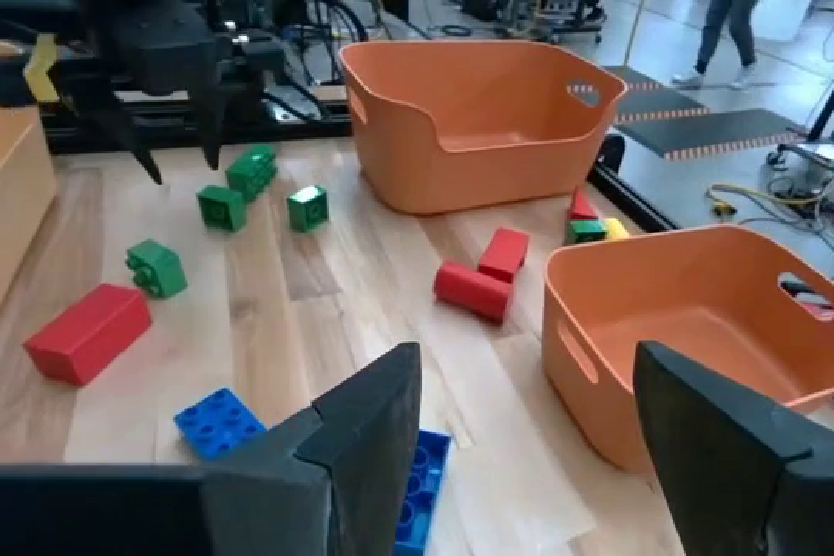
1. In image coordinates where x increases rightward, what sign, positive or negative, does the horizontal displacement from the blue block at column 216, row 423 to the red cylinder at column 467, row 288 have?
positive
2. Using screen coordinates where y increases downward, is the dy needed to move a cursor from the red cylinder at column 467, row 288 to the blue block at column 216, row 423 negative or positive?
positive
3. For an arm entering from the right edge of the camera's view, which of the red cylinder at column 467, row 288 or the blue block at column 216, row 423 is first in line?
the red cylinder
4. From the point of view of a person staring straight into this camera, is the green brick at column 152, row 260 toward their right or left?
right
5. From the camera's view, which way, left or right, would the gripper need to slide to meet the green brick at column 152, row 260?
left
